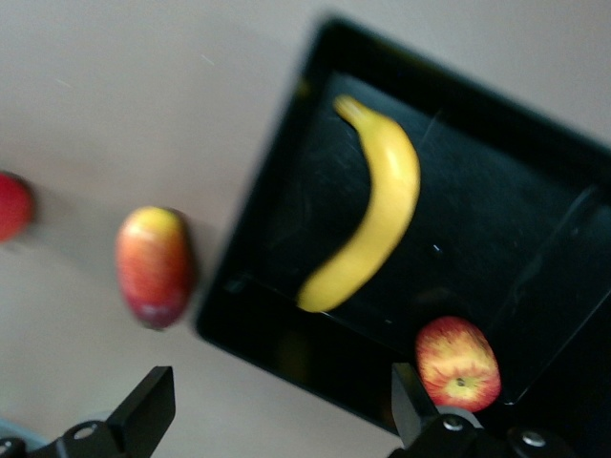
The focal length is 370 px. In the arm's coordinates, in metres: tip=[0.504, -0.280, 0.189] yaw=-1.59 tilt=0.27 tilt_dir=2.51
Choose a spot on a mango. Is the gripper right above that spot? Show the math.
Mango: at (154, 266)
Where the gripper would land: (329, 237)
Gap right in the image ~ -0.154 m
Gap up in the image ~ -0.018 m
Image right, in the arm's axes = (cos(yaw), sin(yaw)) = (cos(-1.59), sin(-1.59)) = (-0.019, -1.000)
Image up, in the arm's axes = (-sin(yaw), cos(yaw)) = (1.000, -0.019)
Move = gap right * image right + gap up * image up = -0.154 * (-0.019, -1.000) + (-0.018) * (1.000, -0.019) = (-0.015, 0.154) m
New position = tip + move = (0.504, -0.280) + (-0.015, 0.154) = (0.489, -0.126) m
Length of the move = sqrt((-0.015)**2 + 0.154**2) = 0.155 m
Lined up (within 0.02 m)? 0.155 >= 0.02, so no
